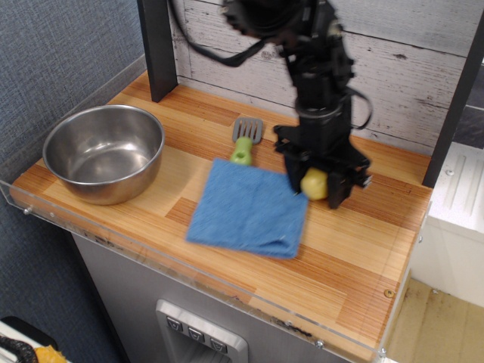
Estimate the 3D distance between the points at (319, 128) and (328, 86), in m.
0.041
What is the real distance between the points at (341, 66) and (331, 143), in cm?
7.8
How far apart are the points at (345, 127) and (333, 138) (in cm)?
2.1
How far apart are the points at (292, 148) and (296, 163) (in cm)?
1.6
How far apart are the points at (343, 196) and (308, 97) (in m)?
0.119
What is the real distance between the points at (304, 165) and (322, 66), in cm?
12.0
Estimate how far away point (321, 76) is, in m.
0.359
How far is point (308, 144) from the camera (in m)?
0.416
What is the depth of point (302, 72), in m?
0.366
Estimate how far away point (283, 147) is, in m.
0.456
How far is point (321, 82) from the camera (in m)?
0.361
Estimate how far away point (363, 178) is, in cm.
40.8
